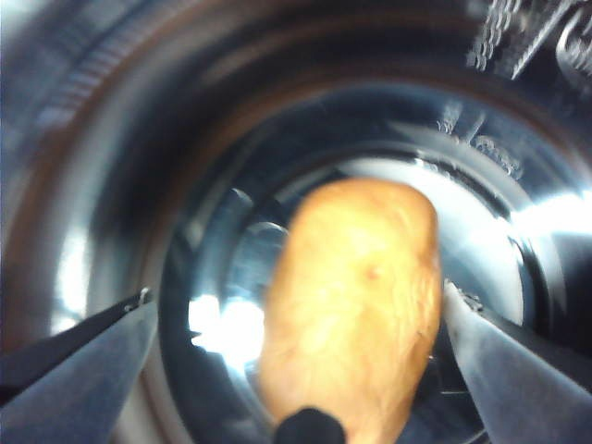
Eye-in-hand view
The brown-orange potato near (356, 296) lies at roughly 111 millimetres from the camera.
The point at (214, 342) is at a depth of 184 millimetres.
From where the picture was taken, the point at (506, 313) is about 176 millimetres away.
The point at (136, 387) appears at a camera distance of 161 millimetres.
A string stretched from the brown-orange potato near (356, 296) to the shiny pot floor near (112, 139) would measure 98 millimetres.
